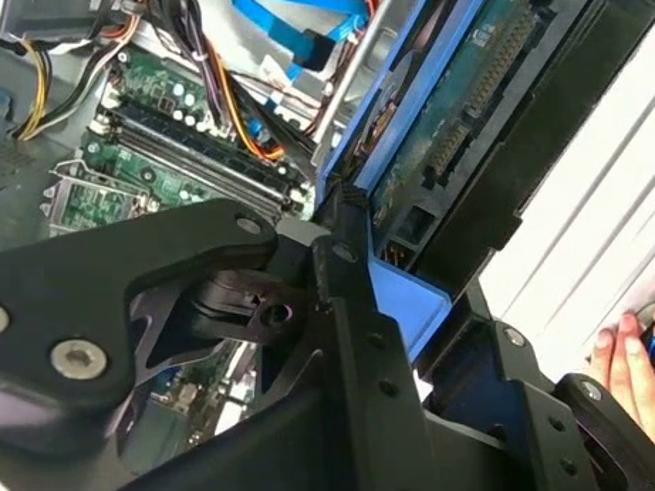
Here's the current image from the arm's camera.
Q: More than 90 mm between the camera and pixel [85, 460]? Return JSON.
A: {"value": false}
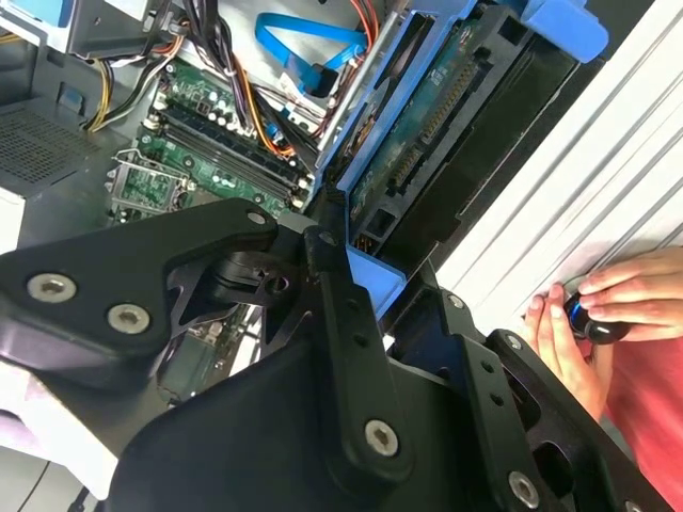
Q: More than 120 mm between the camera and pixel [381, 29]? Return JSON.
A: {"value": true}
